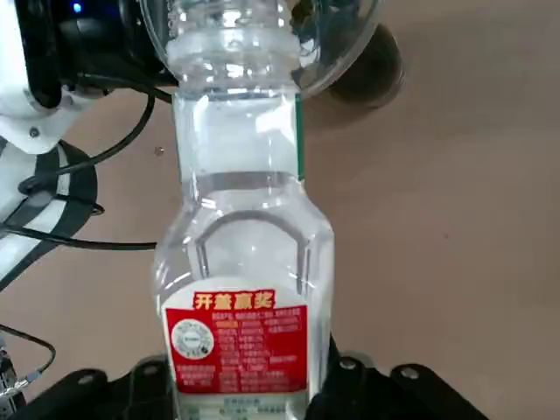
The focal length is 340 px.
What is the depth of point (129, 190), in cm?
68.1
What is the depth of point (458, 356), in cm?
51.3
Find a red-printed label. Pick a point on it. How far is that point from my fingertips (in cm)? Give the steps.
Where the fingertips would meet: at (262, 330), depth ~ 15.6 cm
Red-printed label: at (236, 345), depth ~ 9.5 cm
Forward = object depth - fingertip depth = 9.5 - 15.6 = -6.1 cm
Right of the fingertips ~ -0.4 cm
Down from the fingertips ~ -1.7 cm
Straight-line distance = sqrt(forward**2 + right**2 + down**2) = sqrt((-6.1)**2 + (-0.4)**2 + (-1.7)**2) = 6.3 cm
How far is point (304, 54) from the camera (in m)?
0.218
